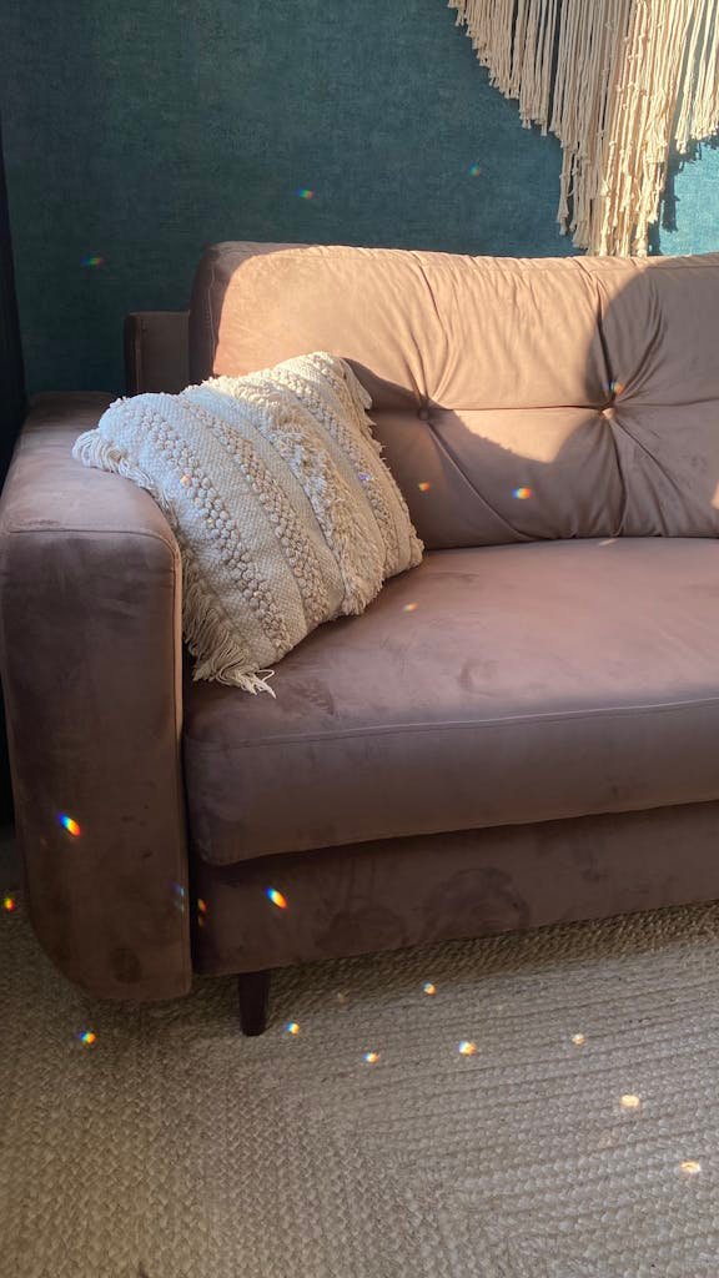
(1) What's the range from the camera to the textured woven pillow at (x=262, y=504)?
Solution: Roughly 214 centimetres.
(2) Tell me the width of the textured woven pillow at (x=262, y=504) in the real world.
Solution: My estimate is 42 centimetres.
